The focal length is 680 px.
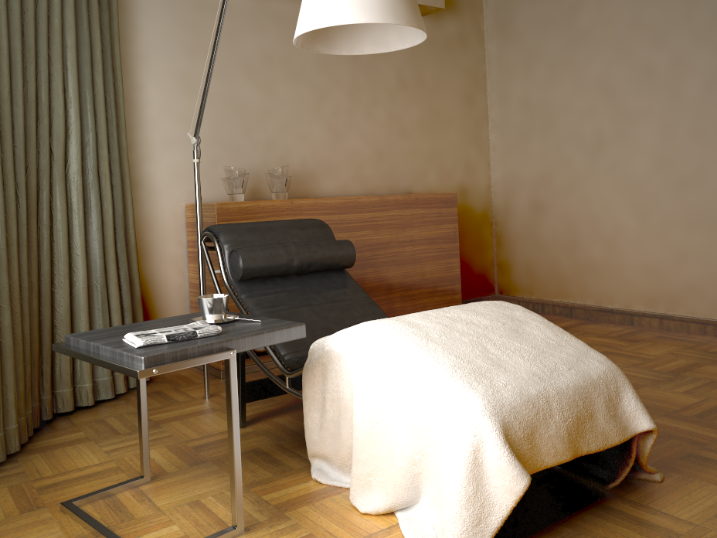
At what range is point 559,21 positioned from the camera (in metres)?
4.53

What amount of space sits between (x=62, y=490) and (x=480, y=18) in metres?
4.27

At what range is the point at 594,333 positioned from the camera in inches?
164

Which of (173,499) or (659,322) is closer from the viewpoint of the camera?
(173,499)

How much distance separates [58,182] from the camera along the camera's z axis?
293cm

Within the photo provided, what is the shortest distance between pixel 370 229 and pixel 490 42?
80.6 inches

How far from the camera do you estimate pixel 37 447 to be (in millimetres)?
2667

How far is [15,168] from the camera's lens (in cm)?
263

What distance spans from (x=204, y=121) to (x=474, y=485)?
9.24ft

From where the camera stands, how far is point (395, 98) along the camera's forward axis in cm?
463

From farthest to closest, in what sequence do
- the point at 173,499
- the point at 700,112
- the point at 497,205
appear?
the point at 497,205 > the point at 700,112 > the point at 173,499

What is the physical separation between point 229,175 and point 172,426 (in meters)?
1.38

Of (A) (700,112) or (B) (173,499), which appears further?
(A) (700,112)

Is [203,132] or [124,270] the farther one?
[203,132]

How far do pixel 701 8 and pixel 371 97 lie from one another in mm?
2053

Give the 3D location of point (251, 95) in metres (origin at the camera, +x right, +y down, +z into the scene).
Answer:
(-0.64, -1.03, 4.01)

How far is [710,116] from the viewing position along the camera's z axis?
3792 millimetres

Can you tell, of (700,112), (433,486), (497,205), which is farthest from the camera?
(497,205)

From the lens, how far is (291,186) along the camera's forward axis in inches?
165

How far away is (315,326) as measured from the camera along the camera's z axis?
2.70m

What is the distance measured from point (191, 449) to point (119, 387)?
35.0 inches

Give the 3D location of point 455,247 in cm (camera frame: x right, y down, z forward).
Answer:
(63, -14, 443)

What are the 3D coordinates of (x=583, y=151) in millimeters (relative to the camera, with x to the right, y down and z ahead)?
(1512, -783, 4505)
